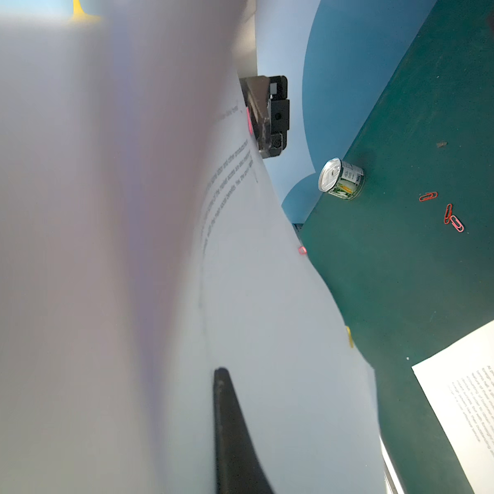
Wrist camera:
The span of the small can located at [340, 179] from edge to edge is 92 millimetres.
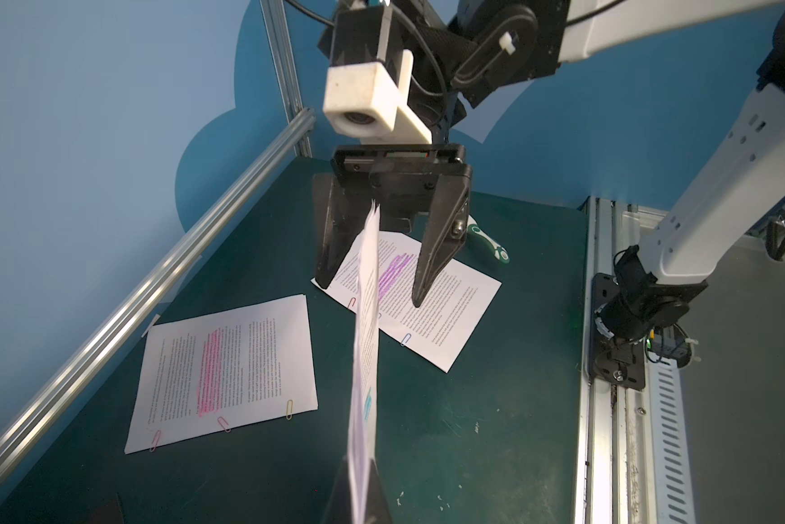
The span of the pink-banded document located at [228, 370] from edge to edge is 207 millimetres.
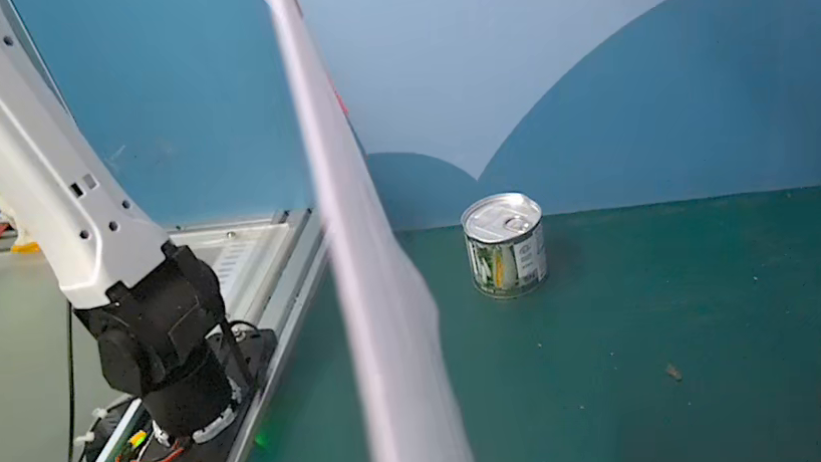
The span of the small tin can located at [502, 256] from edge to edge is 74 millimetres.
